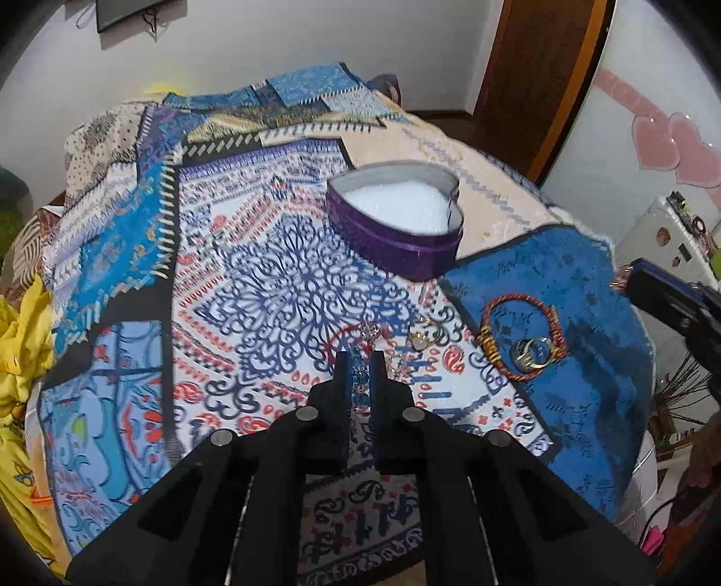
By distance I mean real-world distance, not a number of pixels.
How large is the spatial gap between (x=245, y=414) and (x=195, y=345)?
0.166 feet

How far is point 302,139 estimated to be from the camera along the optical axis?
248 mm

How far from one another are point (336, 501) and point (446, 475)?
0.195ft

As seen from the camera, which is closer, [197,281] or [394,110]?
[197,281]

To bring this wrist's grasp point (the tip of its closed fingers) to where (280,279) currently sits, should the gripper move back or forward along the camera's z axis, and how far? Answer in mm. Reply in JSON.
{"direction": "forward", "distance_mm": 37}

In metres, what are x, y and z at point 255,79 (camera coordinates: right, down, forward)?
(-0.508, -1.013, 0.969)

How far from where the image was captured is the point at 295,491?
52mm

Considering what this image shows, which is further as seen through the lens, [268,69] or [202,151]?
[268,69]

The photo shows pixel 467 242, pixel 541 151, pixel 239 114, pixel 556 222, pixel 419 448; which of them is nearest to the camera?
pixel 419 448

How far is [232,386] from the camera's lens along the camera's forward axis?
11.1 centimetres

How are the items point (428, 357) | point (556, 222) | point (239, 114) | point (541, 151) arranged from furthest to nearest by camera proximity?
point (541, 151), point (239, 114), point (556, 222), point (428, 357)

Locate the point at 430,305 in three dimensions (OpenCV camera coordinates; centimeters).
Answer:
(4.2, 0.9, 16.4)

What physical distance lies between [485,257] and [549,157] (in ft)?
3.647

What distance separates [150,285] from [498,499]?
194mm

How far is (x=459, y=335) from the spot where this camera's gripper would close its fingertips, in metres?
0.060

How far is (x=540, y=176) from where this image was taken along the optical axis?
0.950m

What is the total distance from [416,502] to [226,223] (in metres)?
0.214

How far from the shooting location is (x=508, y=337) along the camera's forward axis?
149mm

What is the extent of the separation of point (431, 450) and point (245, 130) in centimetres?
31.3

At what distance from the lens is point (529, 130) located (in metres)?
1.321

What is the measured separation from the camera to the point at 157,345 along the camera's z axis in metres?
0.113

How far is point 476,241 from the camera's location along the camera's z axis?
0.194m

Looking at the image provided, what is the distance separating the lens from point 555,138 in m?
0.785

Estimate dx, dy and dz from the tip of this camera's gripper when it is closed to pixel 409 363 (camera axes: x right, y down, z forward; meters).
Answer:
(0.025, 0.003, 0.010)

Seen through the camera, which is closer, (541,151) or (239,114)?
(239,114)

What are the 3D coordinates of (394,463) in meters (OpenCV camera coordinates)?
(0.009, 0.048, 0.065)

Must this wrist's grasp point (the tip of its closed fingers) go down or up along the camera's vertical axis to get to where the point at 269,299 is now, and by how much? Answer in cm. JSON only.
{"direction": "up", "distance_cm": 2.9}
